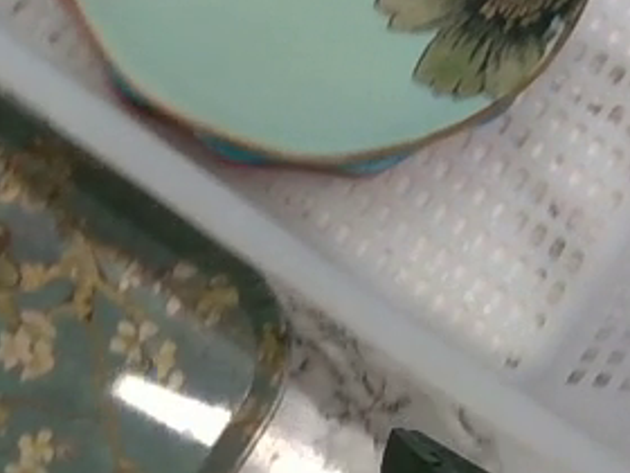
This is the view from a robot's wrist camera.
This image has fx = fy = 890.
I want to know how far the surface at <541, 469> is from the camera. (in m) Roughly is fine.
0.37 m

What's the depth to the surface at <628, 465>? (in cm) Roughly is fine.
27 cm

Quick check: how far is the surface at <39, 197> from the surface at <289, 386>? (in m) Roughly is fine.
0.13 m

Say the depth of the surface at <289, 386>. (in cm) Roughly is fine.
36 cm

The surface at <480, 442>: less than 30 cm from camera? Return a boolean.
false

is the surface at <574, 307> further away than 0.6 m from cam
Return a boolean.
false

